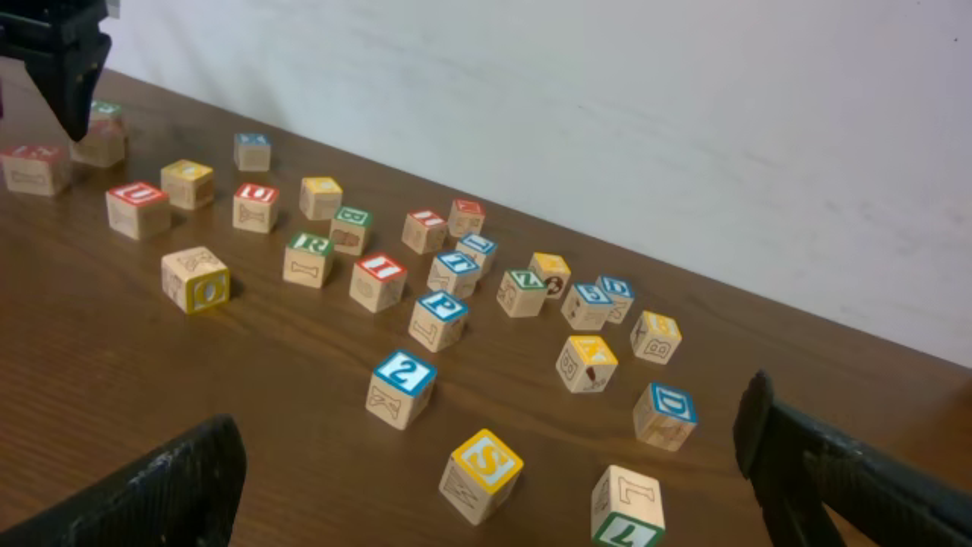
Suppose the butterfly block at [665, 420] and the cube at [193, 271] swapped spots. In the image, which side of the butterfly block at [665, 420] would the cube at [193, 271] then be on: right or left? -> right
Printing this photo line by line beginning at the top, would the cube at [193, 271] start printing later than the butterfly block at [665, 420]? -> no
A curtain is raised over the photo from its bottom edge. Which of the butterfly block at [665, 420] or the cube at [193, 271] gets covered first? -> the butterfly block
